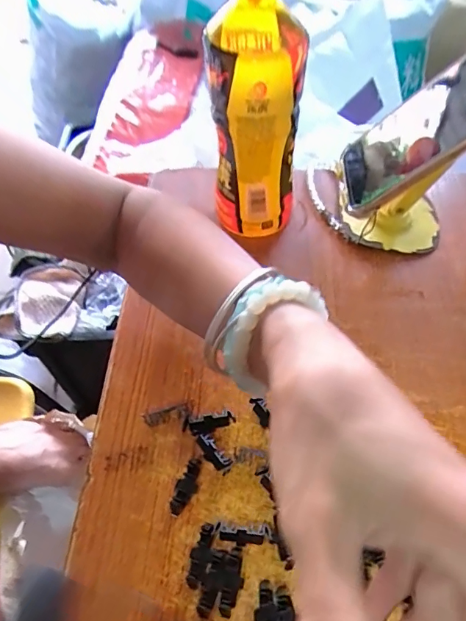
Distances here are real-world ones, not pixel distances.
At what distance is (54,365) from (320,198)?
57.6 centimetres

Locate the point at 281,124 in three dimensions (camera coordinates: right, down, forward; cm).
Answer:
(3.5, -13.3, 33.9)

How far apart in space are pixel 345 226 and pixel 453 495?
32.7 centimetres

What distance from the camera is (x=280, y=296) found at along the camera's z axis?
183mm

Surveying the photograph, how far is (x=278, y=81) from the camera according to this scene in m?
0.310

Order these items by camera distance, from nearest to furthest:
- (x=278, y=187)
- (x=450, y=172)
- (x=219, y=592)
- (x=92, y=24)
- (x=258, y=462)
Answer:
(x=219, y=592)
(x=258, y=462)
(x=278, y=187)
(x=450, y=172)
(x=92, y=24)

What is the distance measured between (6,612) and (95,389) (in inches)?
20.03

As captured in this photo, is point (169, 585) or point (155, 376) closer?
point (169, 585)

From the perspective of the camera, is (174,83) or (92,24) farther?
(92,24)

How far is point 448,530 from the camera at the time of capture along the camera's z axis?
0.109 m

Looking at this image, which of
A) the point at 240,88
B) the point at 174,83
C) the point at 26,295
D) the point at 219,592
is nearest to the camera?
the point at 219,592

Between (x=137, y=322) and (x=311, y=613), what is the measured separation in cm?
27.6

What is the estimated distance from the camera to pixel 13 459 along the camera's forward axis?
0.470 metres

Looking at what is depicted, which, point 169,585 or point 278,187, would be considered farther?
point 278,187

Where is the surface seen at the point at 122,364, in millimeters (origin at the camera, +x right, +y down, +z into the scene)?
(-83, 41, 337)

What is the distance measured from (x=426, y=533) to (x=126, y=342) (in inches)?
10.81

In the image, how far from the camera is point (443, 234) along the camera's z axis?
41.9 centimetres

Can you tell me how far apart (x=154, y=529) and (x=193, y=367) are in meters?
0.116

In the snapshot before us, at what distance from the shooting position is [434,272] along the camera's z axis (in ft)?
1.280

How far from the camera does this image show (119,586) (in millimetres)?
247

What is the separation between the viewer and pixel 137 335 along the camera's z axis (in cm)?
35.2

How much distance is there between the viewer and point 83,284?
78.1 cm

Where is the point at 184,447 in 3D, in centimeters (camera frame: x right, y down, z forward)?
(-3.3, 9.4, 29.7)
